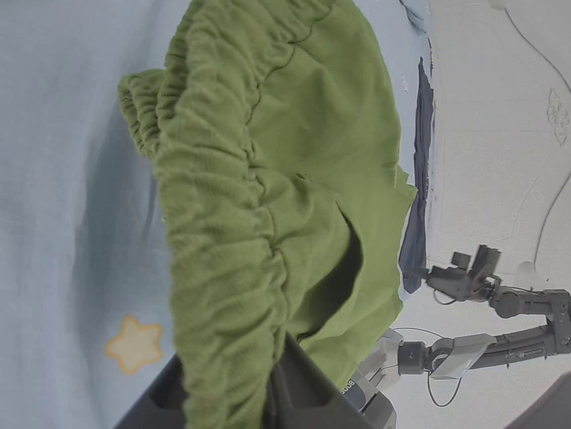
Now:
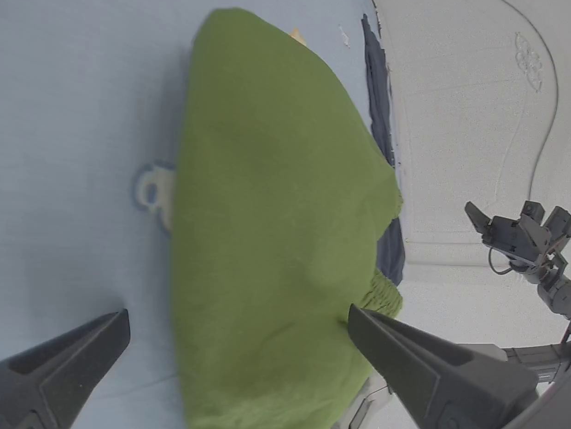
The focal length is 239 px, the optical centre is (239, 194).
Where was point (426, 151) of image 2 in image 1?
[457, 183]
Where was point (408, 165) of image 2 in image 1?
[440, 192]
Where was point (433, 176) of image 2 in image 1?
[459, 205]
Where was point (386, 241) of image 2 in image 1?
[412, 248]
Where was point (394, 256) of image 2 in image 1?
[417, 263]
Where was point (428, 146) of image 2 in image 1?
[459, 178]
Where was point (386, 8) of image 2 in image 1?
[440, 48]
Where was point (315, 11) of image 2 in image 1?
[390, 69]
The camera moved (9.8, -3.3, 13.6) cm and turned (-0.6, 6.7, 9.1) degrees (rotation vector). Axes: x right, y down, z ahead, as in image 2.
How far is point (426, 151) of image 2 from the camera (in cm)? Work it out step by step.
Same point in image 1: (457, 183)
Lens distortion: too large to triangulate
Depth ~ 70.3 cm
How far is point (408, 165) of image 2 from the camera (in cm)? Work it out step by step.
Same point in image 1: (440, 192)
Lens distortion: too large to triangulate
Depth ~ 74.9 cm
